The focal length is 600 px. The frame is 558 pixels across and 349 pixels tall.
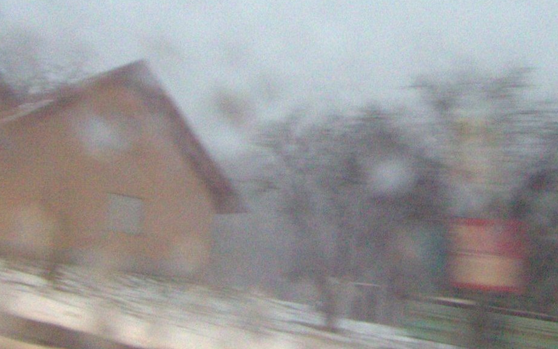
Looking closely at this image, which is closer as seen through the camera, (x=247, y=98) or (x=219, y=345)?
(x=247, y=98)

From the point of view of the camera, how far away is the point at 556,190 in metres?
8.31

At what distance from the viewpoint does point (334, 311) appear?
15670 mm

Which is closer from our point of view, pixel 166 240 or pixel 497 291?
pixel 497 291

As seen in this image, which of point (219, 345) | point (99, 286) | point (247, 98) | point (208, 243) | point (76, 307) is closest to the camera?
point (247, 98)

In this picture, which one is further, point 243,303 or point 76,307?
point 243,303

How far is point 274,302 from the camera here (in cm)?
2246

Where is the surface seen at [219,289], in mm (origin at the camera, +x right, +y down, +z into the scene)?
(-2161, 4029, 21610)

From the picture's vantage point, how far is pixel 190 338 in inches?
322

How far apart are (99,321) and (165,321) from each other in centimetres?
132

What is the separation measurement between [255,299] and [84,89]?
882cm

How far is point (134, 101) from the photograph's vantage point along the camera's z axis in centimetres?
2171

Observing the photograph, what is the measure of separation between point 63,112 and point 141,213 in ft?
13.4

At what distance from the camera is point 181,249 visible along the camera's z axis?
22568 millimetres

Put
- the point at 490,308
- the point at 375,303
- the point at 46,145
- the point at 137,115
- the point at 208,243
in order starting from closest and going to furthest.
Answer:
the point at 490,308 → the point at 375,303 → the point at 46,145 → the point at 137,115 → the point at 208,243

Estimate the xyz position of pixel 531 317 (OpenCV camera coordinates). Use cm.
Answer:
(319, 172, 717)

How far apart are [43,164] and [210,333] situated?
12.4 m

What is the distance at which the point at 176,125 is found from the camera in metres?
22.0

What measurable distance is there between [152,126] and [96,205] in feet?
11.5

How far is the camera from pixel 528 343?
23.1ft

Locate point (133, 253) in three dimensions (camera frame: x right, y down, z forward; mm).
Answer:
(-5054, 2688, 21118)

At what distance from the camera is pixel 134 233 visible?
21.2 meters

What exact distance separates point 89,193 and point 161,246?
3.21 m
